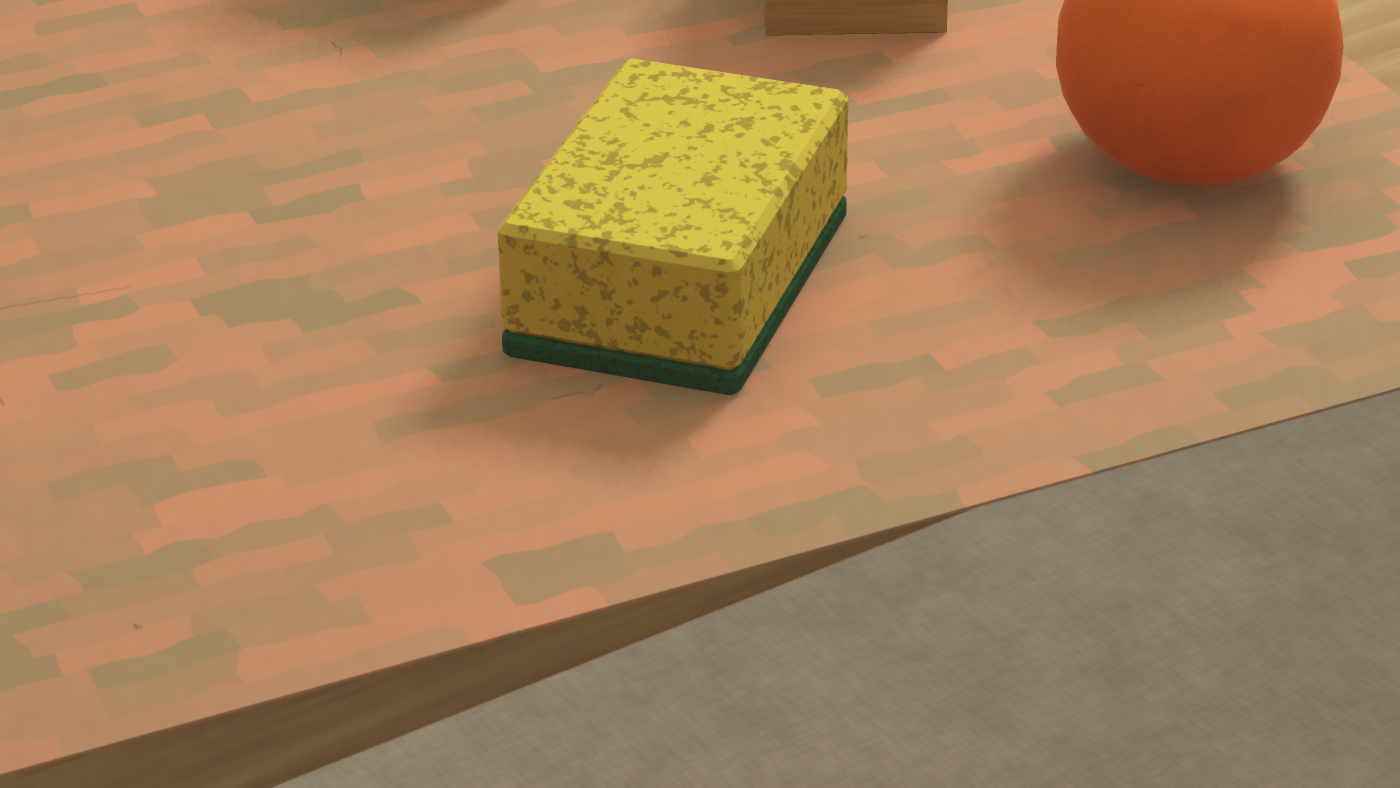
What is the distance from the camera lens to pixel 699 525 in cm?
78.2

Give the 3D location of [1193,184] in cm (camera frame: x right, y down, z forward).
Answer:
(11.9, -5.1, 89.3)

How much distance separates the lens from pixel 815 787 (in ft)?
6.66

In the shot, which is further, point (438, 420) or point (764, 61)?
point (764, 61)

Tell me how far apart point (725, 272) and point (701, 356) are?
2.3 centimetres

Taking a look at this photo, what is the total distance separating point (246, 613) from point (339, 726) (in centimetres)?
3.0

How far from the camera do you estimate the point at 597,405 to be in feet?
2.70

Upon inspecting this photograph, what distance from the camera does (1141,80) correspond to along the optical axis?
0.87m

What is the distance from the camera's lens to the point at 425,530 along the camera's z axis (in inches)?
30.76

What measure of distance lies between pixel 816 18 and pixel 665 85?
0.10 m

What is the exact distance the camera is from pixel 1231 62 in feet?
2.83

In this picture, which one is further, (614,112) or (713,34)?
(713,34)

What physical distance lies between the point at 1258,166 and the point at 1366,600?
4.351 ft

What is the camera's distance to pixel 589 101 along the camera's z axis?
0.94 m

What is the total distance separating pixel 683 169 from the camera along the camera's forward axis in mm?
842

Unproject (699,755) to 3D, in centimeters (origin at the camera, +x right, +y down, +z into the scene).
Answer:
(0.0, 20.0, 205.4)

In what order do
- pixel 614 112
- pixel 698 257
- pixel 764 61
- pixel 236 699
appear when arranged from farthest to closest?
pixel 764 61 > pixel 614 112 > pixel 698 257 > pixel 236 699
